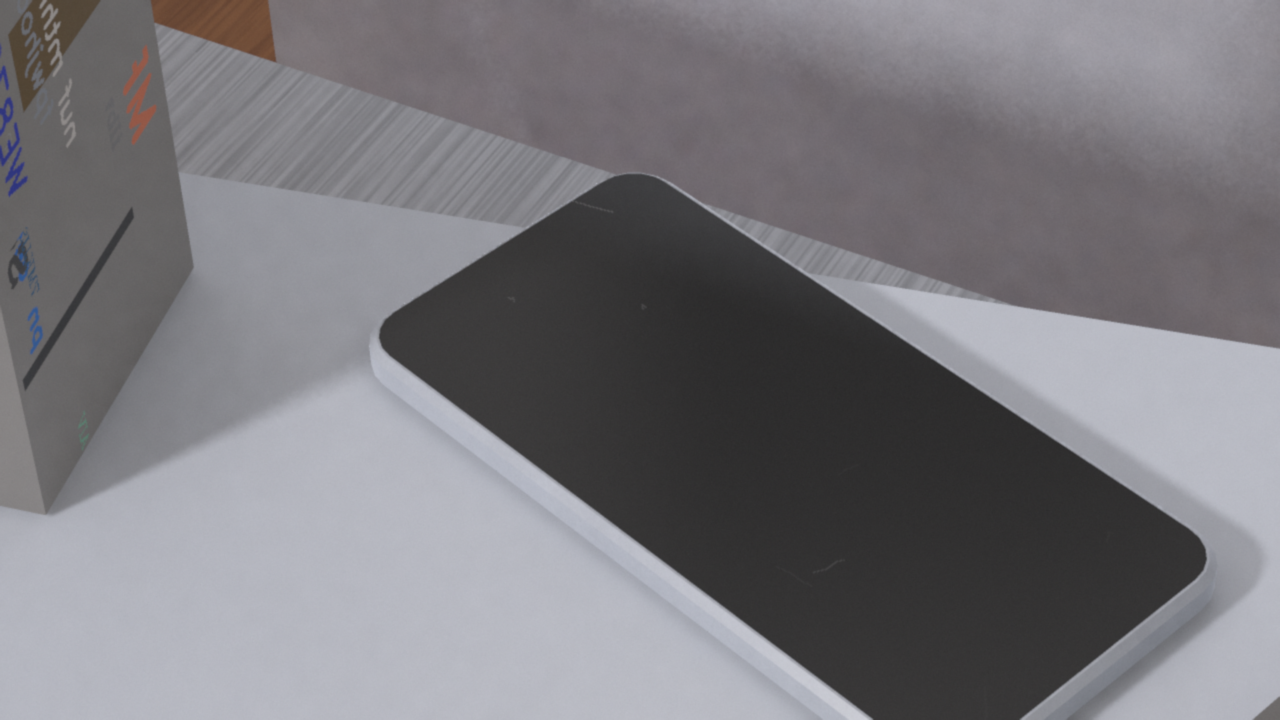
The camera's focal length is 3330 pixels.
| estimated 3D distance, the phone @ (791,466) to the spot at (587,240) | 3 inches |
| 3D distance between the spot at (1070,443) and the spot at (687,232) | 4 inches |
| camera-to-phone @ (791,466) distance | 24 inches |
